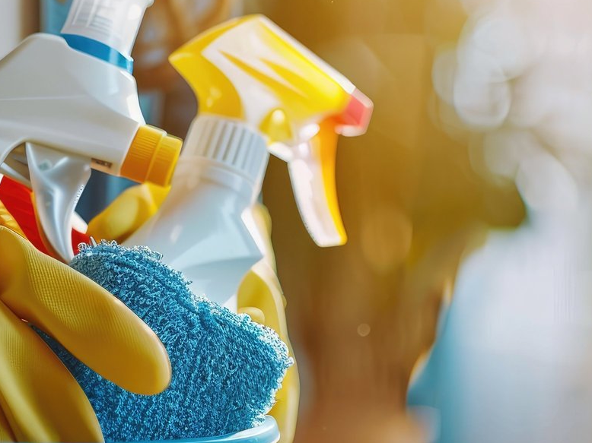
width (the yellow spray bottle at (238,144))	8 centimeters.
